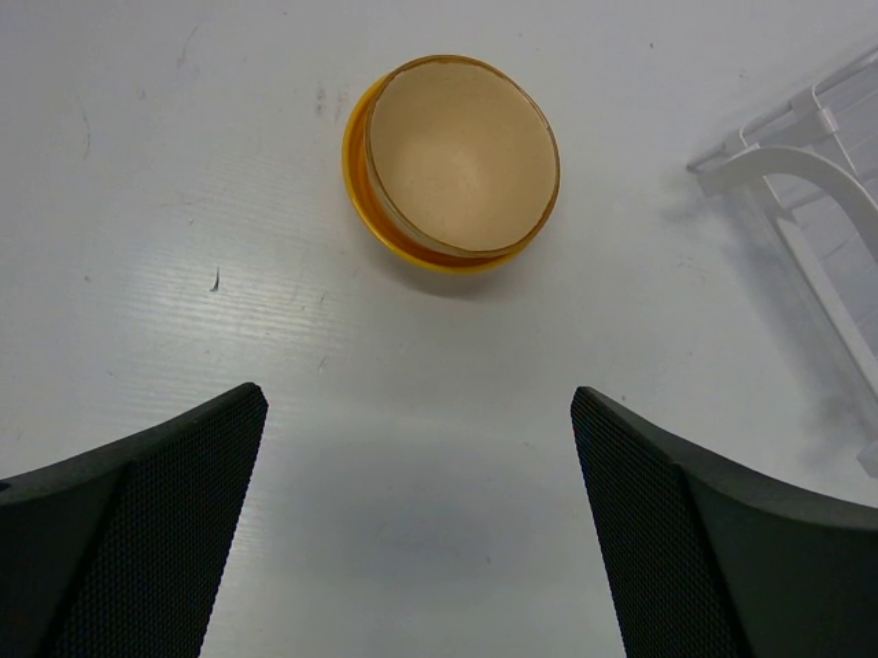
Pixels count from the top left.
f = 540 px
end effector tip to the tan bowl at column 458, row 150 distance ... 23.2 cm
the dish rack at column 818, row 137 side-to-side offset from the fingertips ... right 22.2 cm
